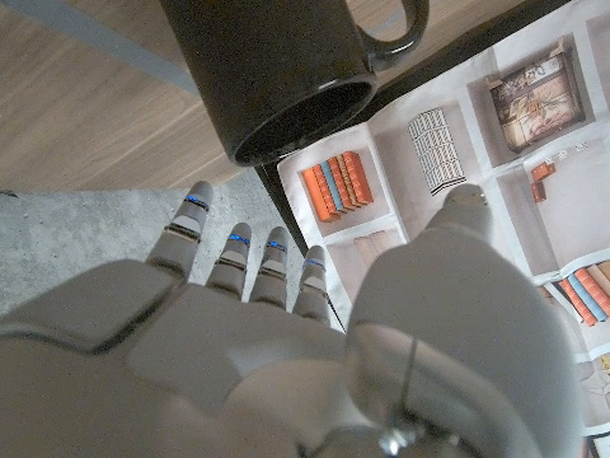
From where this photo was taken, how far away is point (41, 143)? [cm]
25.3 centimetres.
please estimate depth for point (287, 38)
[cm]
12.4 centimetres.
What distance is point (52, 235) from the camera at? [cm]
33.1 centimetres.
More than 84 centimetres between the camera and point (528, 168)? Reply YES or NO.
NO.
